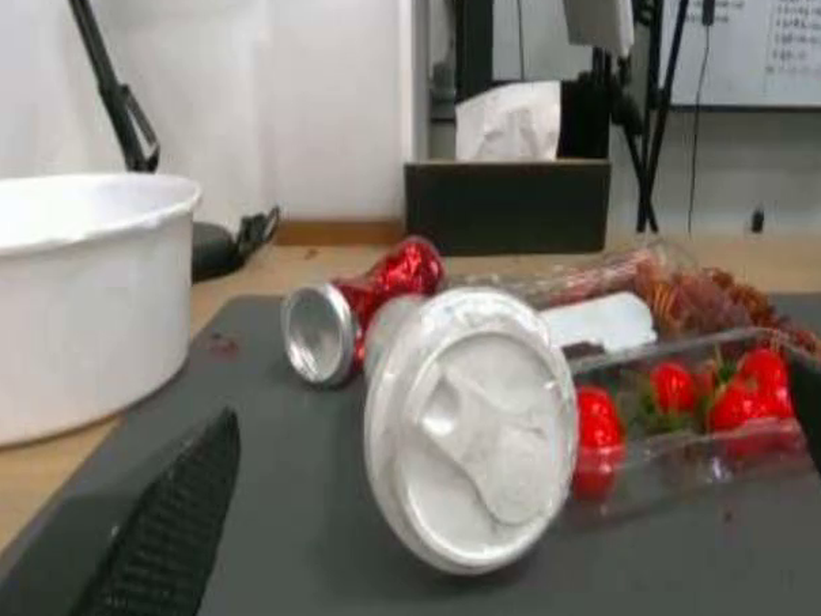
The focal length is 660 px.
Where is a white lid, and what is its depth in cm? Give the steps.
Position in the image: (469, 418)
Endpoints: (364, 431), (575, 431)
Apparent span = 575 - 364 = 211 px
Physical span ≈ 8.7 cm
Depth = focal length × physical span / apparent span = 660 × 8.7 / 211 = 27.2 cm
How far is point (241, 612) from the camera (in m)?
0.280
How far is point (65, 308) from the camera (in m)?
0.373
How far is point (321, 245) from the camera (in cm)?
81.3
